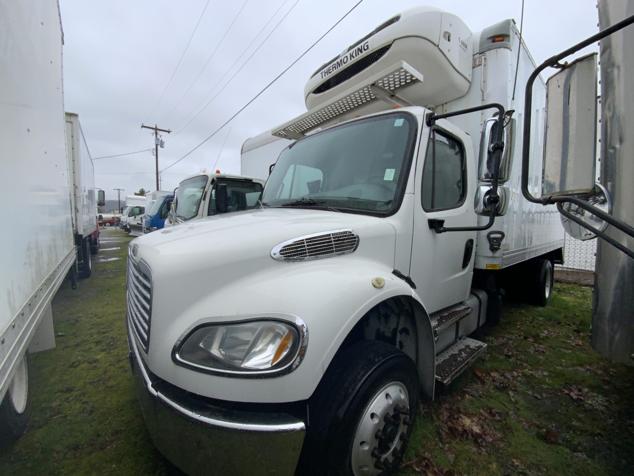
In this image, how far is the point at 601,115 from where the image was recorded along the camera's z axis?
1644 millimetres

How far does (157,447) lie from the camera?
1582 millimetres

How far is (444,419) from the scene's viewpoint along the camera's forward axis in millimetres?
2604

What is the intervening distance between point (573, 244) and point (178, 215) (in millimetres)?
12726

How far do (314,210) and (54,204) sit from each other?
9.67 ft

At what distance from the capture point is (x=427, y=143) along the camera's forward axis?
248cm

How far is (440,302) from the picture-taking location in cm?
288

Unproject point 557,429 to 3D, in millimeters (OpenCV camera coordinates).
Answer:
(1992, 1579, 2545)

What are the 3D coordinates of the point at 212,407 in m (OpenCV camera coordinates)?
(-0.48, 0.77, 1.40)

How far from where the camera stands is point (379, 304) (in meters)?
1.90

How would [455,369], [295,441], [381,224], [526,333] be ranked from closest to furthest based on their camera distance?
[295,441], [381,224], [455,369], [526,333]

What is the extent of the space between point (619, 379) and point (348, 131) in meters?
3.89

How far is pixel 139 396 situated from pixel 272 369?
3.11 ft

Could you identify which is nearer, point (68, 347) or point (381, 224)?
point (381, 224)

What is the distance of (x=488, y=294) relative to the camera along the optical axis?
12.9 feet

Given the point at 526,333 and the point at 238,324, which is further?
the point at 526,333

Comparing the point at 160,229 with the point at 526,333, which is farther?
the point at 526,333

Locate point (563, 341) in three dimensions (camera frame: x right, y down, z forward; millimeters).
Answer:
(3463, 1454, 4316)

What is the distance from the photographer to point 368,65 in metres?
3.26

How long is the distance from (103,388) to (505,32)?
18.0 feet

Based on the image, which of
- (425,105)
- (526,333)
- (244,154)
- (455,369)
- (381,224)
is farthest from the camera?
(244,154)

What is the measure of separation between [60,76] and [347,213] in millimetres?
4404

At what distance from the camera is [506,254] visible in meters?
3.56
